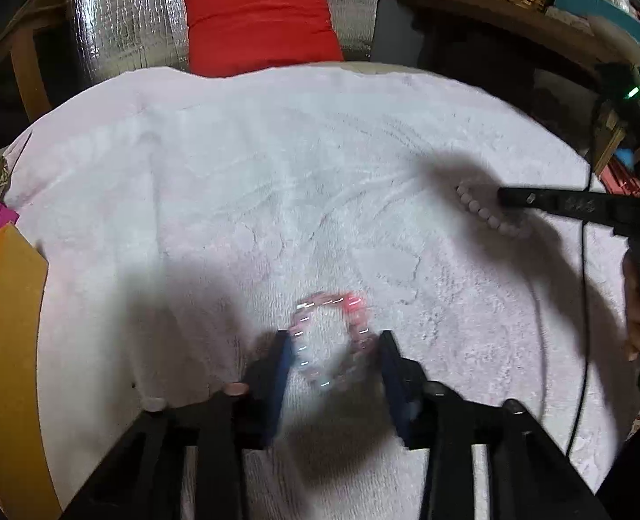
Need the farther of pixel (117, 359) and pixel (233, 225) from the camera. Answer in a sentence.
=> The more distant is pixel (233, 225).
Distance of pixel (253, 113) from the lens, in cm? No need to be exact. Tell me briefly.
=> 28 cm, roughly.
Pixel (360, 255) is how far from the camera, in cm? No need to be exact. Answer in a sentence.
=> The depth is 16 cm.
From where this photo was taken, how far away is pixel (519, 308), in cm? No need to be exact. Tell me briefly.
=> Around 13 cm.
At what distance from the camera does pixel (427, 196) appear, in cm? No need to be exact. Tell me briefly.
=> Depth: 19 cm.
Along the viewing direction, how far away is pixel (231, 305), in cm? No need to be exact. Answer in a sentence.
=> Its depth is about 14 cm.
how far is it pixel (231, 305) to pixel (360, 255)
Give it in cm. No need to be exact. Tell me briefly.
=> About 8 cm apart.
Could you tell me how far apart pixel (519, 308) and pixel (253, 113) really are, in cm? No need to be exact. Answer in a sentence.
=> My estimate is 32 cm.
